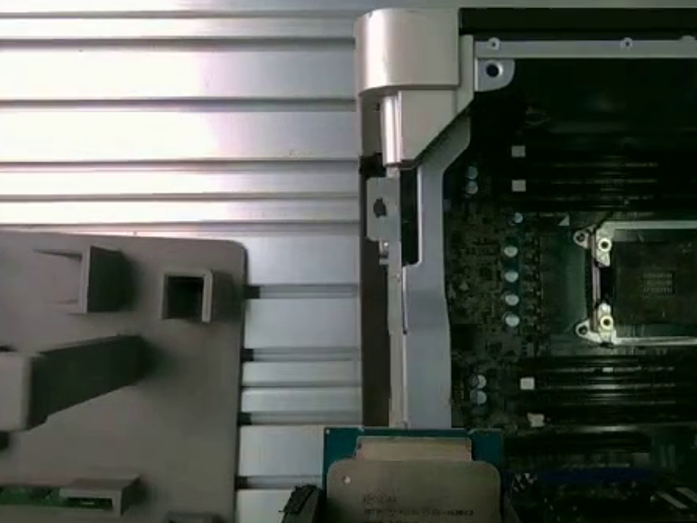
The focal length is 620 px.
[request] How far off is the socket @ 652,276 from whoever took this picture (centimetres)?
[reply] about 36.5 centimetres
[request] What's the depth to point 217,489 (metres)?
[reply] about 0.380 metres
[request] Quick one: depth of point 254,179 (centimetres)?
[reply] about 39.5 centimetres
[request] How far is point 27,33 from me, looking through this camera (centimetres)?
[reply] about 40.4 centimetres
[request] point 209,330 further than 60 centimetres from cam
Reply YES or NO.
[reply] NO
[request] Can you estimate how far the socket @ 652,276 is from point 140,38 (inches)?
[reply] about 13.9 inches
